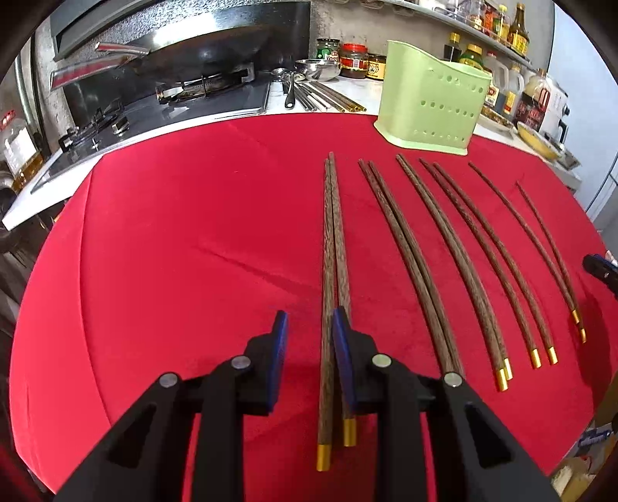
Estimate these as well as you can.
**which one is more distant the surface at (314, 412) or the surface at (253, 294)
A: the surface at (253, 294)
B: the surface at (314, 412)**
A

**Compute the depth of the surface at (247, 117) in camera coordinates.
A: 100.0 cm
B: 30.4 cm
C: 55.2 cm**
B

**Distance of the surface at (318, 387) from the lens?
A: 11.3 cm
B: 5.8 cm
C: 2.9 cm**
A

**Distance of the surface at (481, 158) from the lens?
A: 59.3 cm
B: 27.4 cm**
B

